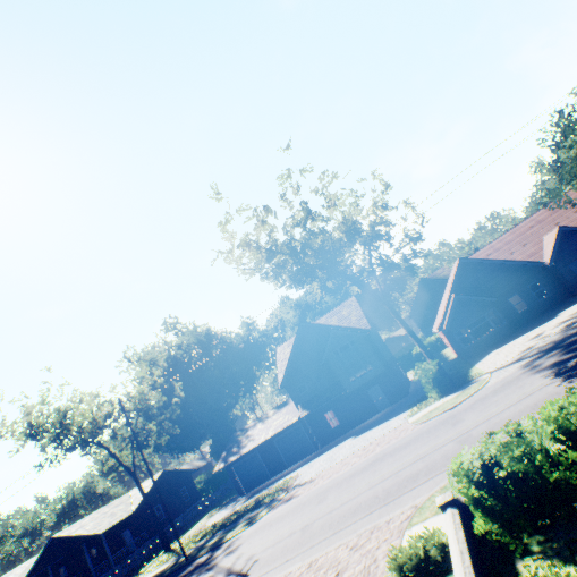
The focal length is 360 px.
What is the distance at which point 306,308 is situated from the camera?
249ft

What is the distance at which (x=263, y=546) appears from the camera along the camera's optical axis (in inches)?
707

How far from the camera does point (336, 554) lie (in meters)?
12.3

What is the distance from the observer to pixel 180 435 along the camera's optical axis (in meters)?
59.5

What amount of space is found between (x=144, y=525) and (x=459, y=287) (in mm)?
41582

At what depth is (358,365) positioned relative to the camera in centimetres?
4513

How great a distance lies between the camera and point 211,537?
27.2 meters

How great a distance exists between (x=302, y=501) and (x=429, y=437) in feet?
28.1

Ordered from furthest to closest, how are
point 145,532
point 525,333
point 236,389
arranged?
1. point 236,389
2. point 145,532
3. point 525,333

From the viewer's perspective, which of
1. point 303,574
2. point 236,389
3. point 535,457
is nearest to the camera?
point 535,457

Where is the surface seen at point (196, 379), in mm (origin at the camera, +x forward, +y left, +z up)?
(66543, 16487, -16289)

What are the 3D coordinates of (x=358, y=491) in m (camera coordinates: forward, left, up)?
(16.95, -3.25, -9.32)

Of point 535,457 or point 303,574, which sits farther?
point 303,574

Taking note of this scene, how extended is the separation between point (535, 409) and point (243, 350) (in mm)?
58236

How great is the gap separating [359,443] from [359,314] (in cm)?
1423

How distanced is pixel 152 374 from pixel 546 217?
57.4 meters

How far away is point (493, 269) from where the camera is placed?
32.4 meters

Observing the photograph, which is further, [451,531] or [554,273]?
[554,273]

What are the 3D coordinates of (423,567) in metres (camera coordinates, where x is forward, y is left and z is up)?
(8.60, -3.15, -6.49)

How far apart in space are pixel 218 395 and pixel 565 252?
56.1m

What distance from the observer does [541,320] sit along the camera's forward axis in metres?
28.4

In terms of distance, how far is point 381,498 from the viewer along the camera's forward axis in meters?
14.5

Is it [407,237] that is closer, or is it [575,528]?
[575,528]
